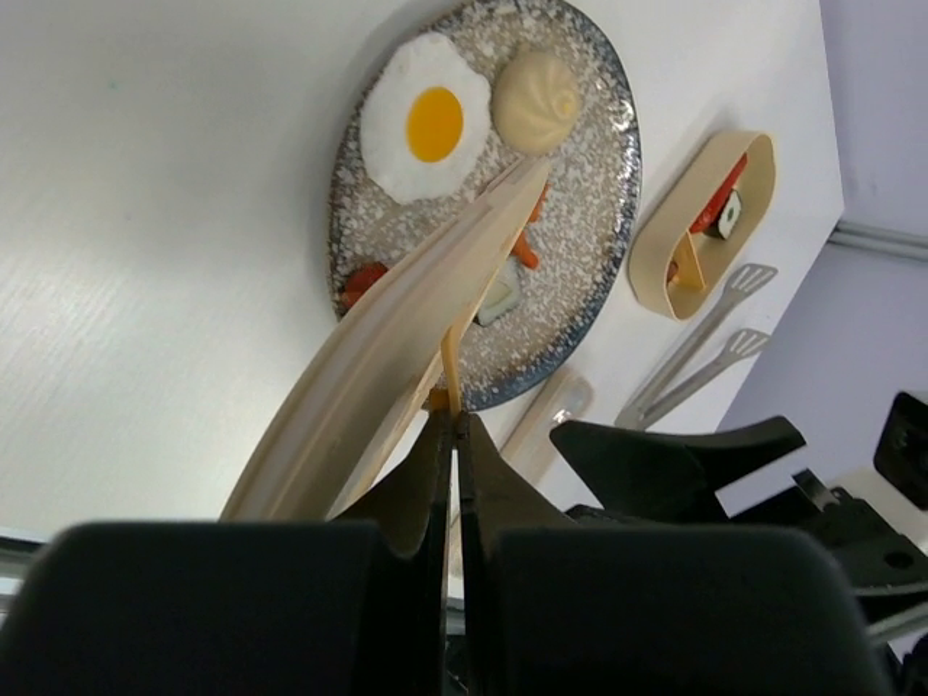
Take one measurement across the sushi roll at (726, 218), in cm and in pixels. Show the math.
Real size ~ 4.6 cm
Edges: (716, 237), (740, 197)
Size in the image = sqrt((740 - 716)**2 + (237 - 197)**2) = 47 px
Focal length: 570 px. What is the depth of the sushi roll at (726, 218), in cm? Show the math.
Distance = focal length * real size / size in the image = 570 * 4.6 / 47 = 55.8 cm
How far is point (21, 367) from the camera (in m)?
0.242
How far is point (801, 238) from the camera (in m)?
0.761
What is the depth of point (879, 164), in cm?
73.7
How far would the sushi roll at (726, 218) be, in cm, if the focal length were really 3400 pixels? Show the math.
Distance = focal length * real size / size in the image = 3400 * 4.6 / 47 = 332.8 cm
